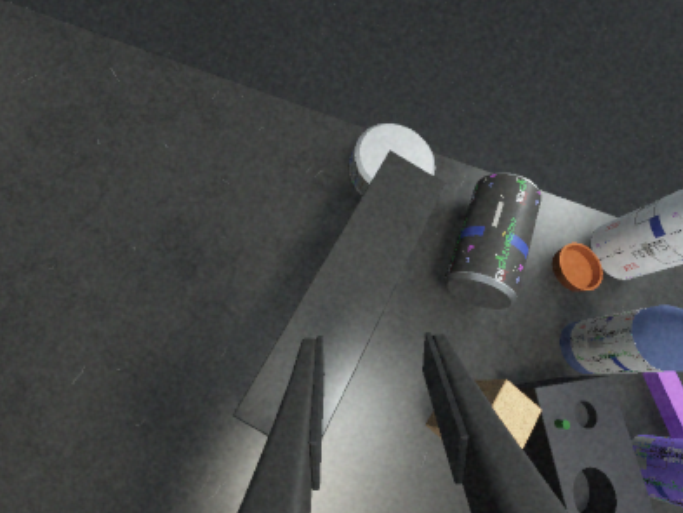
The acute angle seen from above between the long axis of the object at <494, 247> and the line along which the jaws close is 65 deg.
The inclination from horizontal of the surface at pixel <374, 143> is 1 deg.
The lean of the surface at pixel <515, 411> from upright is 90 deg.
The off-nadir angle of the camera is 21 deg.
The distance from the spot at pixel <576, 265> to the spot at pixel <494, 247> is 0.153 m.
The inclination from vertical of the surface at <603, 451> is 90 deg.
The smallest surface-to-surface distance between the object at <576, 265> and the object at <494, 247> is 0.054 m.
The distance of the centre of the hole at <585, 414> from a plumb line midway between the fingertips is 0.234 m.
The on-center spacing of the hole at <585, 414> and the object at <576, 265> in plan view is 0.157 m.
